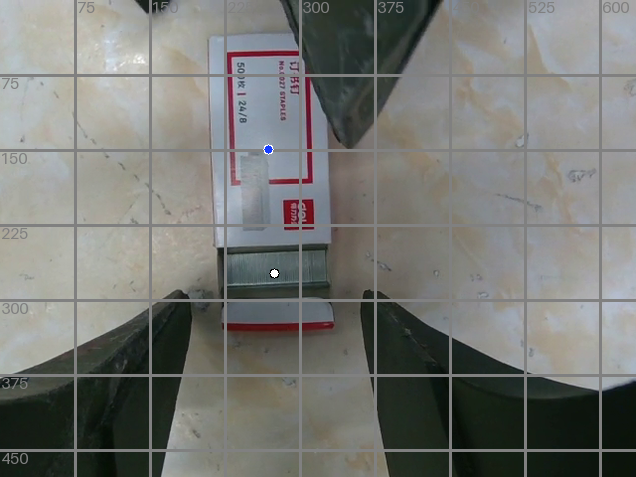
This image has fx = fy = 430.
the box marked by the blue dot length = 9.7 cm.
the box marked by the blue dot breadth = 3.8 cm.
